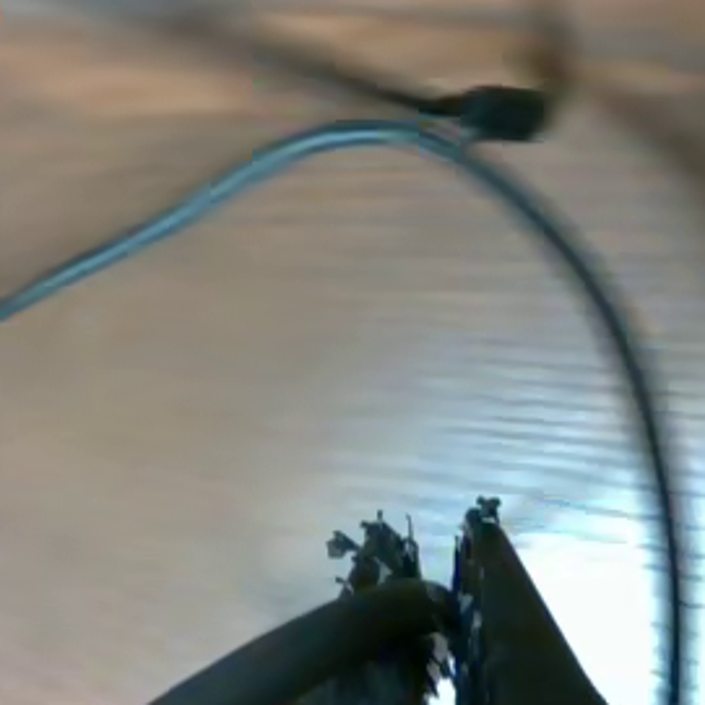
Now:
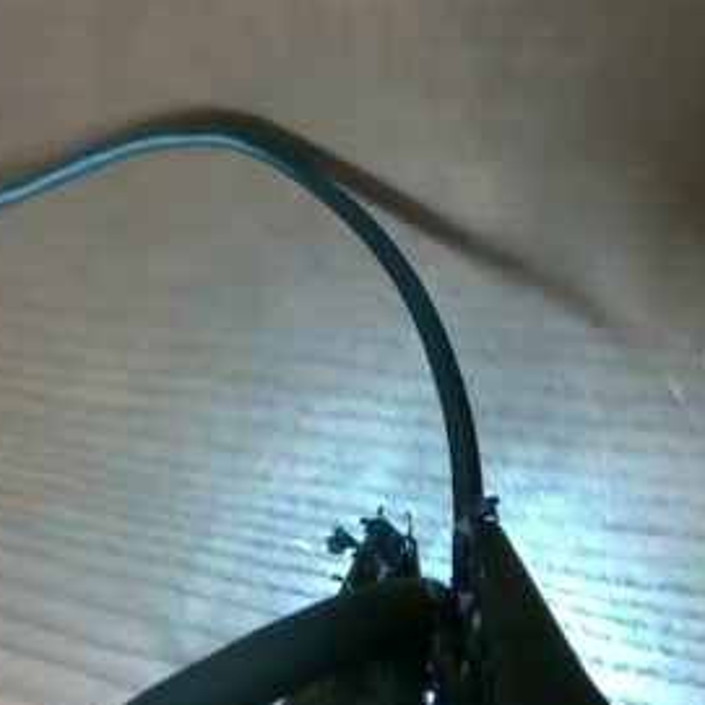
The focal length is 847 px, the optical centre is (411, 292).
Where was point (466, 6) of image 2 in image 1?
[691, 134]
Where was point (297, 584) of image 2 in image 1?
out of view
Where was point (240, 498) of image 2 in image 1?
hidden
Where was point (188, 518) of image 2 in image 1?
hidden
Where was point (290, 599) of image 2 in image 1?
out of view
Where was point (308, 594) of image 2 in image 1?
out of view
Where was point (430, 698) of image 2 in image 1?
on the gripper
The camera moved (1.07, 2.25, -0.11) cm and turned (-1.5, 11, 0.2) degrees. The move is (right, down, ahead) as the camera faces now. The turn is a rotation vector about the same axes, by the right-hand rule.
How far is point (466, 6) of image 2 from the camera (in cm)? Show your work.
Match in image 1: (691, 134)
Lens distortion: small
With the camera's turn undone = (691, 134) rotated by (1.5, -11, -0.2) degrees = (520, 118)
Disparity in y = 118 - 6 = 112 px
Pixels from centre = 118 - 292 = -174 px
Depth = (focal length · move down - pixels from centre · move ahead) / disparity = (847 · 2.25 - (-174) · (-0.11)) / 112 = (1905.75 - 19.14) / 112 = 1886.61 / 112 = 16.8 cm
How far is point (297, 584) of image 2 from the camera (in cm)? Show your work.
Match in image 1: out of view, so can't triangulate
Depth by eye ≈ 18.7 cm
